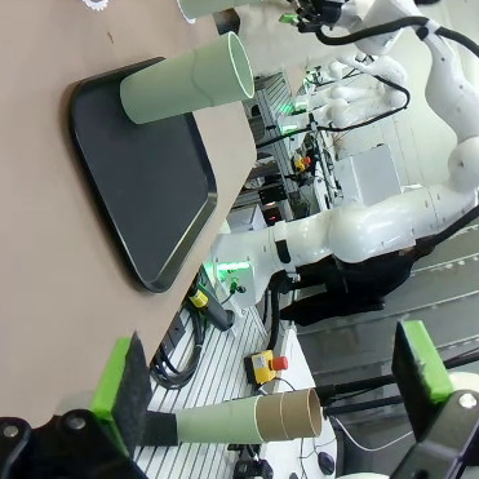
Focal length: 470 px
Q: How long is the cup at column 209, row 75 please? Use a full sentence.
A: Judging from the image, the cup at column 209, row 75 is about 6.7 inches long.
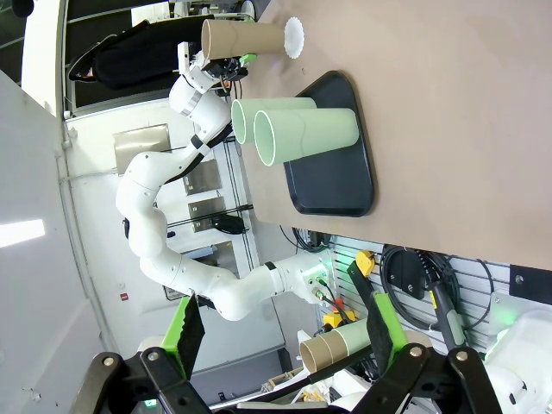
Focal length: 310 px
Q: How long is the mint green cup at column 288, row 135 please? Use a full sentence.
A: Judging from the image, the mint green cup at column 288, row 135 is about 6.7 inches long.
